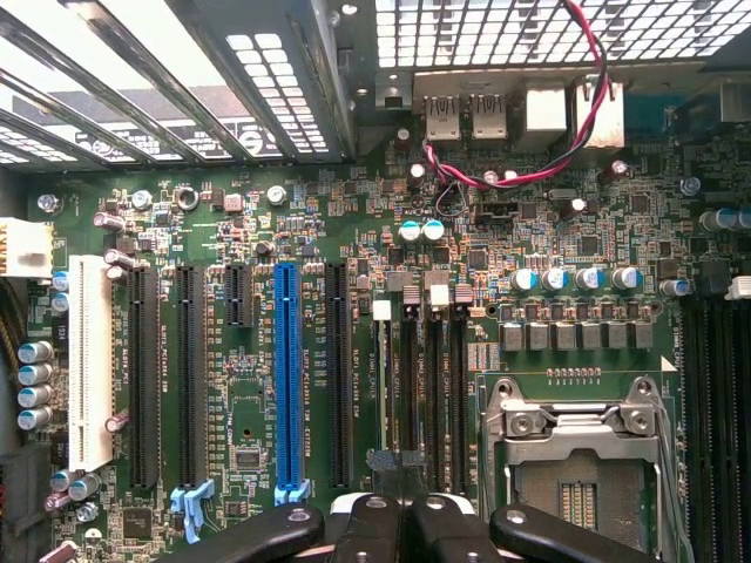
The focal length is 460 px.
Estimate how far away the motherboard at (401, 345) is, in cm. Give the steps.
Real size ≈ 28.2 cm
Edge pixels: (51, 347), (735, 344)
Apparent size = √((735 − 51)² + (347 − 344)²) = 684 px
Distance from the camera = focal length × real size / apparent size = 460 × 28.2 / 684 = 19.0 cm
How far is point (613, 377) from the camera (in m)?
0.19
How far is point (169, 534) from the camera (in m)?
0.19
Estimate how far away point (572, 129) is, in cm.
16.5
